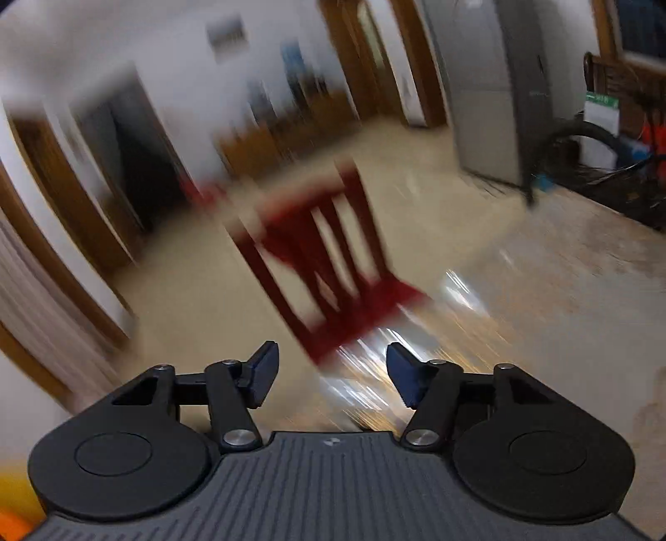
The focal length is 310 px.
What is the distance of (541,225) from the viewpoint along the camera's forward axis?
1.402 feet

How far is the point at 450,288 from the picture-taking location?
0.407m

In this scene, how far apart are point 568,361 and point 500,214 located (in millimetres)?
1590

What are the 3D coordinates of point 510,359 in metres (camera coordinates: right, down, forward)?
(0.195, 0.098, 0.298)

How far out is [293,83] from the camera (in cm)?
328.1

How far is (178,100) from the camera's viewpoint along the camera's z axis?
2.838 metres

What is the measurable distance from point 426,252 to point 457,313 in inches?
50.11

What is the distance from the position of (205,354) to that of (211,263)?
3.119 feet

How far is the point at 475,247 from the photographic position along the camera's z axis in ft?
4.886

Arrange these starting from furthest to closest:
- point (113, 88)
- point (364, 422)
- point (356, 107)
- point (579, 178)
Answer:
point (356, 107) > point (113, 88) > point (579, 178) > point (364, 422)

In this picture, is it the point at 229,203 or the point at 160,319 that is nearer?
the point at 160,319

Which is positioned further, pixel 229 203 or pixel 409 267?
pixel 229 203

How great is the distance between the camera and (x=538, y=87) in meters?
1.306

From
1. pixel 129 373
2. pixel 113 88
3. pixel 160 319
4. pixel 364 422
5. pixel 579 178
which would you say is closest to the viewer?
pixel 364 422

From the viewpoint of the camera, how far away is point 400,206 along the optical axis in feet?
6.626

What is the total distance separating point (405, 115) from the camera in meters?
3.065

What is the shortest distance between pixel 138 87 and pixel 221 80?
39.62 inches

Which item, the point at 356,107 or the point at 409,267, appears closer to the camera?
the point at 409,267

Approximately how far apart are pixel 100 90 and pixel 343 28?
116.75 inches

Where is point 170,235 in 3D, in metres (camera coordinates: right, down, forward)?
(-1.905, -0.424, 3.225)

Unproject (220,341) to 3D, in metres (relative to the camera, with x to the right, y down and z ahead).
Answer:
(-0.631, 0.386, 1.608)

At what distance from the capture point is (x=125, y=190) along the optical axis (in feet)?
9.659

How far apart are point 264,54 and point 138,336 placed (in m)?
3.319
